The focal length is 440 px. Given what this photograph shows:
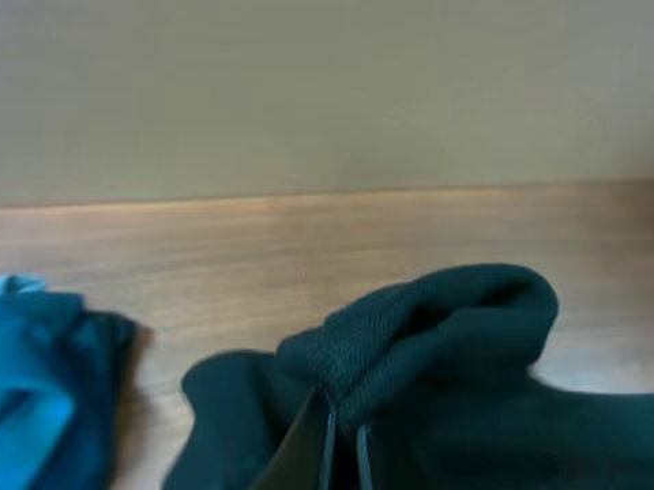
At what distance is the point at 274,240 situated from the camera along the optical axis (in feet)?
1.815

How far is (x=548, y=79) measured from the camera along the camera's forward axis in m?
0.488

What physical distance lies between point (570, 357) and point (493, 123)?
0.302m

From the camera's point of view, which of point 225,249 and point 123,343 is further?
point 225,249

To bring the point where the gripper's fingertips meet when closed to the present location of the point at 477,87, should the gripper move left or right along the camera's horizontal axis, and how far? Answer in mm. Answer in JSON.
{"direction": "right", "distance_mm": 164}

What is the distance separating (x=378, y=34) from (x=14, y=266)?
450mm

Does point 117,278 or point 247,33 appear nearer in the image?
point 247,33

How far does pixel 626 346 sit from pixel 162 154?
606mm

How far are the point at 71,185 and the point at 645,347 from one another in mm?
725

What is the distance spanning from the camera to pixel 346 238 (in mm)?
569

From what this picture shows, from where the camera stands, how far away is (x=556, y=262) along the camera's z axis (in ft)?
1.953

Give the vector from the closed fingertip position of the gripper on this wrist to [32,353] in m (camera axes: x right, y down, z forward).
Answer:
(-0.225, 0.048, 0.247)

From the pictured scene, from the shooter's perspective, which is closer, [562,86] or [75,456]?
[75,456]

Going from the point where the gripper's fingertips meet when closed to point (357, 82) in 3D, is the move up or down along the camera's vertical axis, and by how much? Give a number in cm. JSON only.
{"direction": "up", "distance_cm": 20.1}

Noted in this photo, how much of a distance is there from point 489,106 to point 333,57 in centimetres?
20.9

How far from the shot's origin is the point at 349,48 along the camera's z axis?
41.4cm

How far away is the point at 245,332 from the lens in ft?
1.589

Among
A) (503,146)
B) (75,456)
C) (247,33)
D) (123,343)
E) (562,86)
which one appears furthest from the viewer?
(503,146)

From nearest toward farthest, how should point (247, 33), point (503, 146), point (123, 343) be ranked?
point (247, 33)
point (123, 343)
point (503, 146)

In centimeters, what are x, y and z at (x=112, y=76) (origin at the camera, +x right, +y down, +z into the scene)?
(-19.0, -15.0, 40.2)

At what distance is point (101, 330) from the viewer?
427 millimetres

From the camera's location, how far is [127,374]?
0.446 meters

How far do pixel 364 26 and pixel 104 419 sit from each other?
41.2 cm

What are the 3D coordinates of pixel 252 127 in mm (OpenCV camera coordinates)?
(-79, -127, 482)

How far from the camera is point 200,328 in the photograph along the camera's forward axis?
48.1 cm

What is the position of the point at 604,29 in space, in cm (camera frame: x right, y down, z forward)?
(28.8, -22.4, 43.9)

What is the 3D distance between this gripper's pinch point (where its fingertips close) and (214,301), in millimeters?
425
